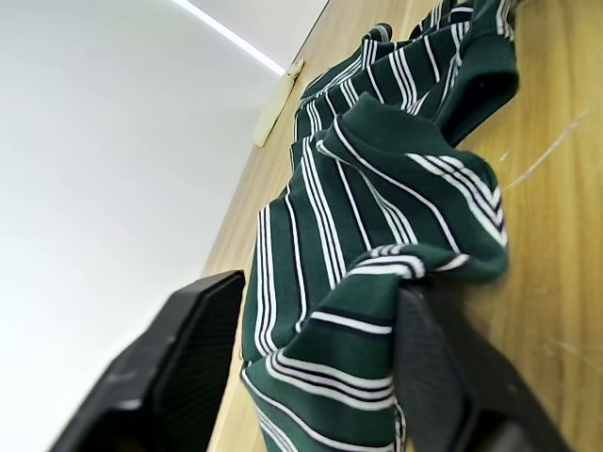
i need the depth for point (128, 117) It's about 65.1 cm away.
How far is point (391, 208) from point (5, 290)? Around 67.6 cm.
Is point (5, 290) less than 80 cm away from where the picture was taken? Yep
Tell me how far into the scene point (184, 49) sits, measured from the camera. Approximately 75.0 cm.
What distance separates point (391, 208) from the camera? Point (391, 208) sits about 12.9 cm away.
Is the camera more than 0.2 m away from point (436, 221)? Nope
